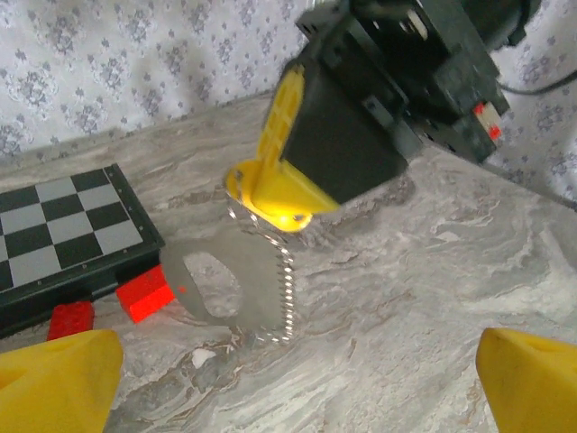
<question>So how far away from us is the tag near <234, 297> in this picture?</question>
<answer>0.390 meters.</answer>
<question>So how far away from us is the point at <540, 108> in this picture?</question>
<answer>0.616 meters.</answer>
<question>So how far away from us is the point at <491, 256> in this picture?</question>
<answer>0.476 meters.</answer>
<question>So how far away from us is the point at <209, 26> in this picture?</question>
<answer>0.661 meters.</answer>
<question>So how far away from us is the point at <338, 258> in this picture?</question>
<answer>0.448 meters.</answer>
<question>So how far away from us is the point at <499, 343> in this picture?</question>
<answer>0.085 meters.</answer>
